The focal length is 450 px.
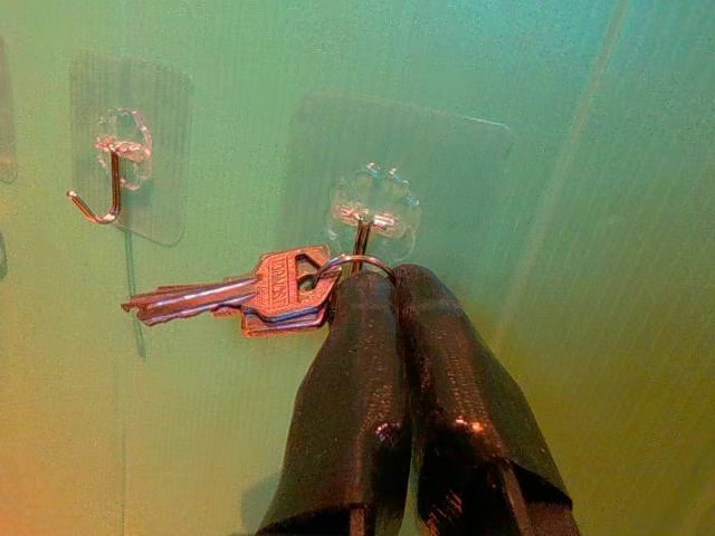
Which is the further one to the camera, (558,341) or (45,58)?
(45,58)

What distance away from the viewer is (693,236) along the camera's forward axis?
0.311ft

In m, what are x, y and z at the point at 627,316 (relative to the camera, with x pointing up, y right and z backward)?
(-0.012, 0.062, -0.103)

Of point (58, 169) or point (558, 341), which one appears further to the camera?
point (58, 169)

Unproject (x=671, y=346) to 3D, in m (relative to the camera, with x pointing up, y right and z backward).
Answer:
(-0.019, 0.071, -0.101)

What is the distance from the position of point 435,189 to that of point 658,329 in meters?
0.060

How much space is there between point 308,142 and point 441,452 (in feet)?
0.298

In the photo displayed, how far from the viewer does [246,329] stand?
115 millimetres

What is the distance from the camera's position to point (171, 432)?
18.4 centimetres

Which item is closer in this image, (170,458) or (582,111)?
(582,111)

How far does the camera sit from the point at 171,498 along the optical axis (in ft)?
0.644

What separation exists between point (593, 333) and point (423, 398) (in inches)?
2.44

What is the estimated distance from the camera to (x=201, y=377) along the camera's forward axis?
16.8 cm

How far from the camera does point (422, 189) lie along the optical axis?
4.52 inches

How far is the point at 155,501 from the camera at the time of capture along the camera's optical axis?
202 mm

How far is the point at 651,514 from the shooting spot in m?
0.111

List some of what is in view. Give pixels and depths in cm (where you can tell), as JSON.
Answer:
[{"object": "key ring", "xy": [354, 266]}, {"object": "keys", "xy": [240, 300], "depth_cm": 11.6}]

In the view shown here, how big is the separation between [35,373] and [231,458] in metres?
0.117
